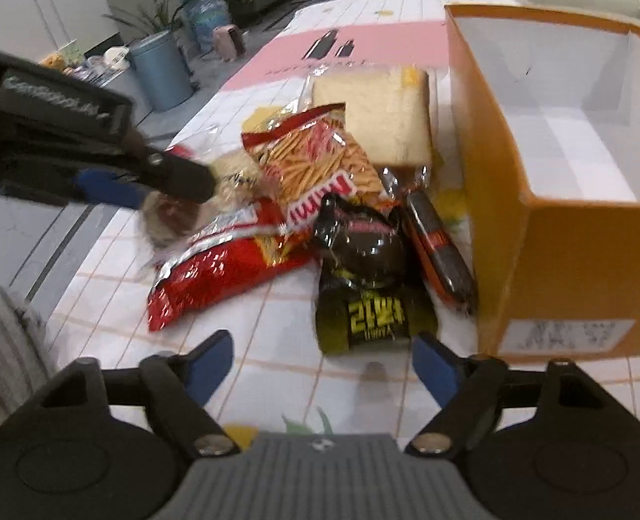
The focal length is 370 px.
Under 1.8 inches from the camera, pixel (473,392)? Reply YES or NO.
NO.

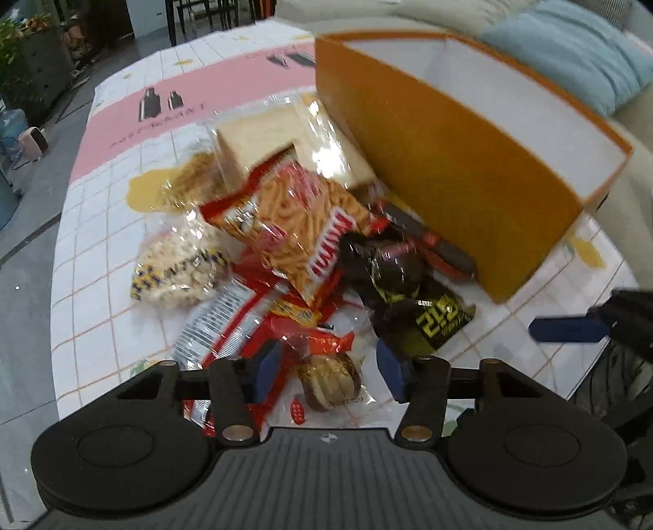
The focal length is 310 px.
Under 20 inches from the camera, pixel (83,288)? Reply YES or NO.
YES.

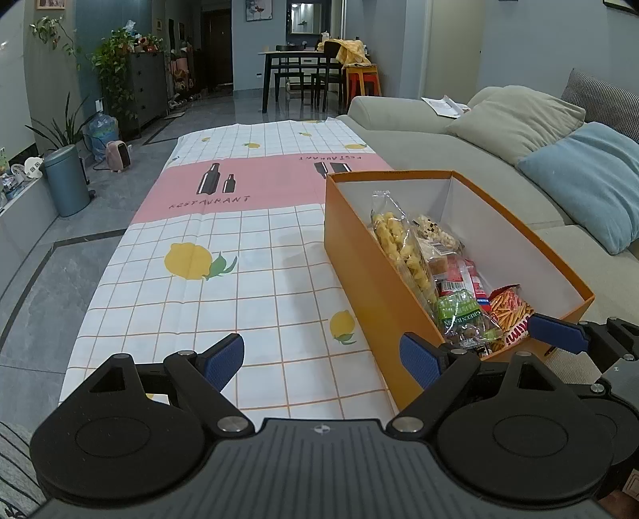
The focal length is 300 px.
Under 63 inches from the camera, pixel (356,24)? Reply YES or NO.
NO.

